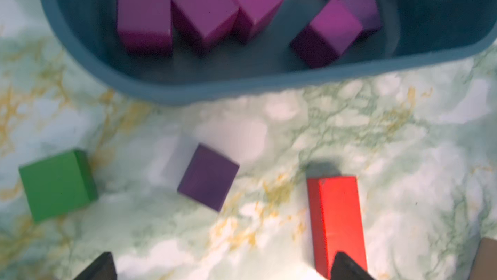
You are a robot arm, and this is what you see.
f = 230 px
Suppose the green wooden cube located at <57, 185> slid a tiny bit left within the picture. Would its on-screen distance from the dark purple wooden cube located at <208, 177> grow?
Yes.
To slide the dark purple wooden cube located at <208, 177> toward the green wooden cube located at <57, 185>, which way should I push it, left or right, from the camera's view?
Left.
